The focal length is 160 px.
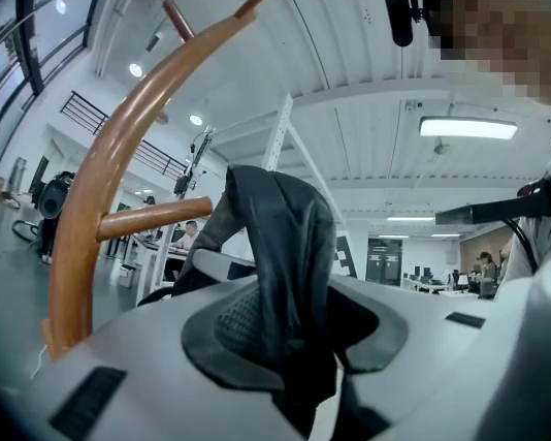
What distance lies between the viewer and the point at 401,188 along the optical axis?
84.72 inches

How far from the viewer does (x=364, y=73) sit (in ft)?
2.779

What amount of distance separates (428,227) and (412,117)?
4.533m

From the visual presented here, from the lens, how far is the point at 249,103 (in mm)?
1503

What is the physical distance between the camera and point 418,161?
1.668 meters

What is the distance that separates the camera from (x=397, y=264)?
13.774ft

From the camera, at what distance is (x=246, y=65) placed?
101.6 centimetres

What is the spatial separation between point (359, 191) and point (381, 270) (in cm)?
325.8

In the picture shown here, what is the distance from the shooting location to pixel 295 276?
94 millimetres

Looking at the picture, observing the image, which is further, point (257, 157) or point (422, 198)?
point (422, 198)

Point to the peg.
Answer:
(154, 221)

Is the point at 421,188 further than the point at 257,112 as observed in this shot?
Yes

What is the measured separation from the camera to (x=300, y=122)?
1.637m

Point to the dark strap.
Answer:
(278, 250)

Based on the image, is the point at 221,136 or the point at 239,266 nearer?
the point at 239,266

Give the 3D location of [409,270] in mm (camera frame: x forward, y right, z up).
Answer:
(3928, 4225, -1753)

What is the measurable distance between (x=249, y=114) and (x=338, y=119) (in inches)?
43.39

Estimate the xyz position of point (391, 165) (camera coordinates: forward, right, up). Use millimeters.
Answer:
(1963, 1836, 835)

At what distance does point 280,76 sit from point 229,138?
3.286 feet
